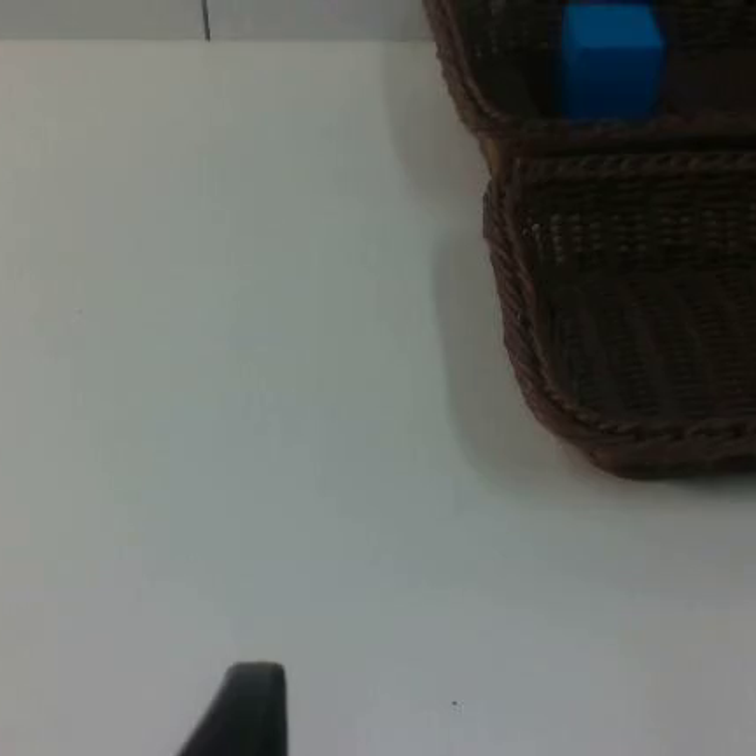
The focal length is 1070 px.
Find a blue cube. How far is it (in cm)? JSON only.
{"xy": [611, 42], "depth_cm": 61.0}
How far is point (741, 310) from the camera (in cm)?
55.1
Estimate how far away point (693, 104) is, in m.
0.666
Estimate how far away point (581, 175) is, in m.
0.549
